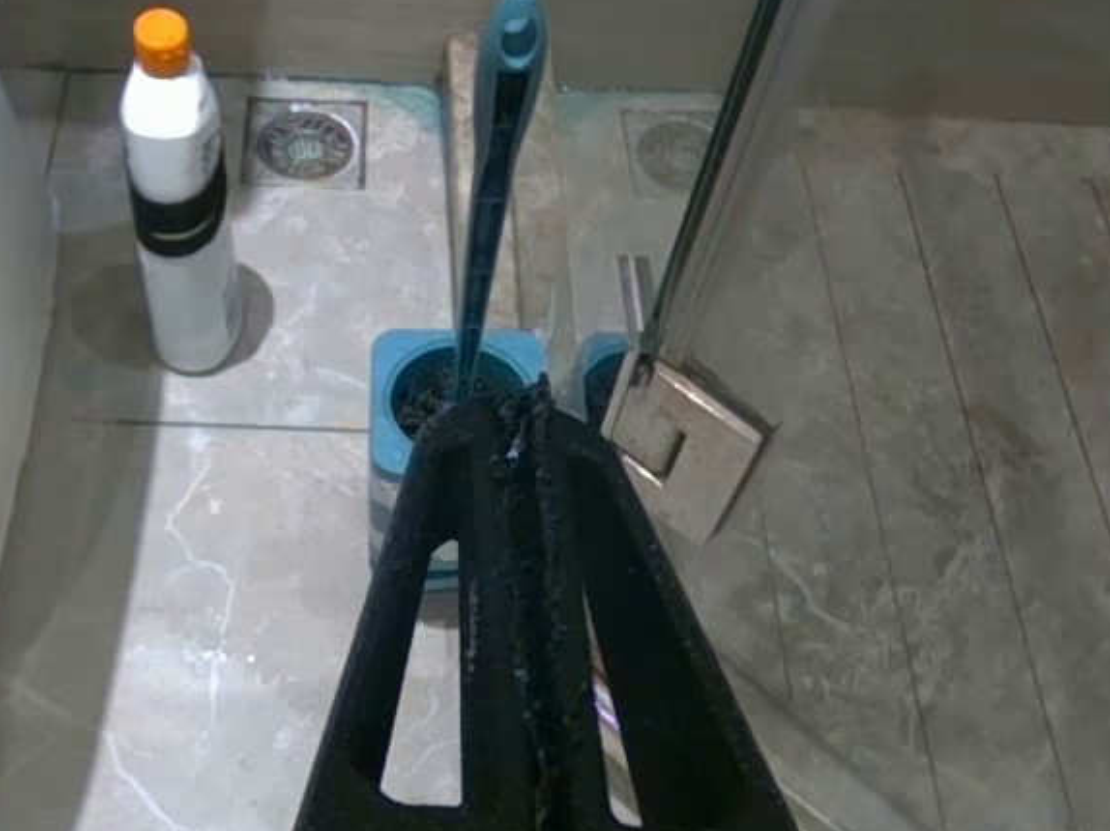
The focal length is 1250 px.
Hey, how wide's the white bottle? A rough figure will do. 6 centimeters.
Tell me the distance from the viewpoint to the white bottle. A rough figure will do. 67 centimeters.
